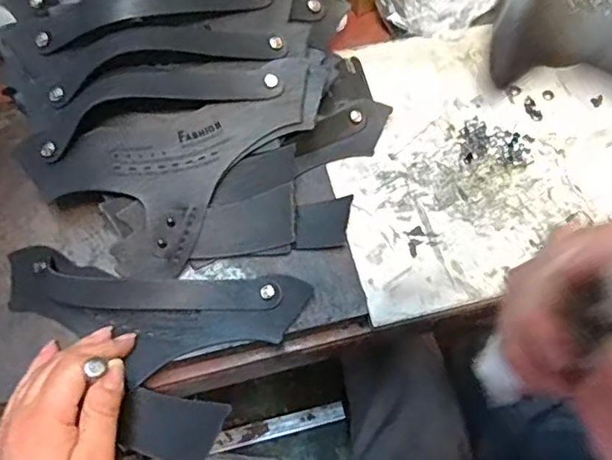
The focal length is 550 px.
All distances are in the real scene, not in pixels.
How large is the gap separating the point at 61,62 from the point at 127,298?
0.19 metres

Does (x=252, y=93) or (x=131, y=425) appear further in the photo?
(x=252, y=93)

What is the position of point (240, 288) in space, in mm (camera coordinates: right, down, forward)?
(-52, 47, 446)

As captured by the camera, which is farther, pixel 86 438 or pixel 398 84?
pixel 398 84

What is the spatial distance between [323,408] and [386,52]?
22.21 inches

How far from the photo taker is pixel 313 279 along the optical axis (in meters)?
0.45

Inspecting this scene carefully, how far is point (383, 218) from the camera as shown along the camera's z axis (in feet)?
1.57

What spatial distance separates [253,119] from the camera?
1.506 feet

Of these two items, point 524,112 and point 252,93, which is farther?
point 524,112

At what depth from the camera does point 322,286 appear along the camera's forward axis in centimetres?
45.1

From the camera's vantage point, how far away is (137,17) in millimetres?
450

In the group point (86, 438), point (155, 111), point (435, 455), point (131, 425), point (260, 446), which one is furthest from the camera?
point (260, 446)

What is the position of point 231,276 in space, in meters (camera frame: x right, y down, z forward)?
(-0.060, 0.038, 0.453)

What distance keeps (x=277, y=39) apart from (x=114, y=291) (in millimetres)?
247

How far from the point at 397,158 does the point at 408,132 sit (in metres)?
0.03

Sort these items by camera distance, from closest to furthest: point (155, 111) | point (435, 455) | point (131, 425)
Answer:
1. point (131, 425)
2. point (155, 111)
3. point (435, 455)

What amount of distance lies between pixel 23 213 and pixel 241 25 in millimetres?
244

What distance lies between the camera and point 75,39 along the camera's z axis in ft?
1.45

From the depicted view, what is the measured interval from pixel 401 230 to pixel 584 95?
24.7cm

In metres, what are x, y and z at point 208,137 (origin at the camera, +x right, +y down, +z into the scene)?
(-0.078, -0.075, 0.454)

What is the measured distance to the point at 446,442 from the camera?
0.53 meters

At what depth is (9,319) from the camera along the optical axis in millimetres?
443

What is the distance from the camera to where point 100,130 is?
17.41 inches
